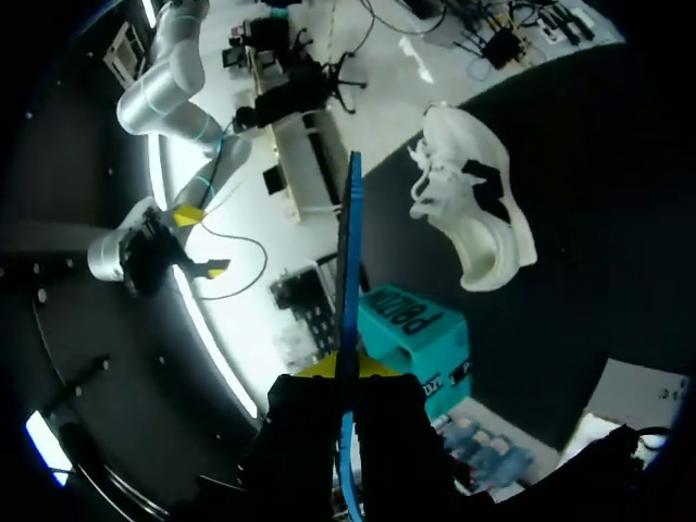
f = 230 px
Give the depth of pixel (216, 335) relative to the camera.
~290.9 cm.

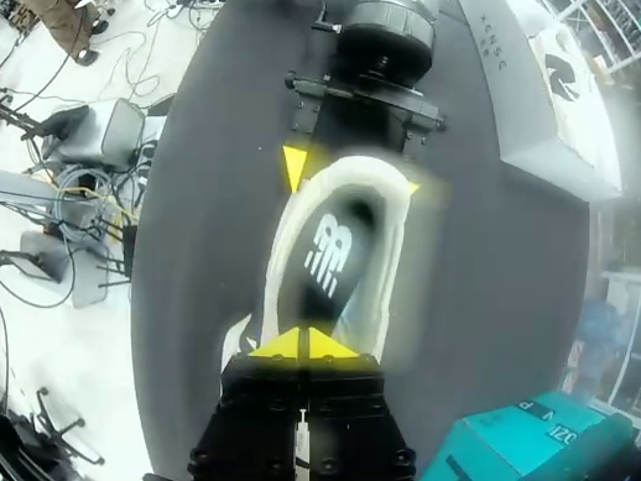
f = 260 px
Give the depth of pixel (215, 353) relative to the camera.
~22.4 cm.

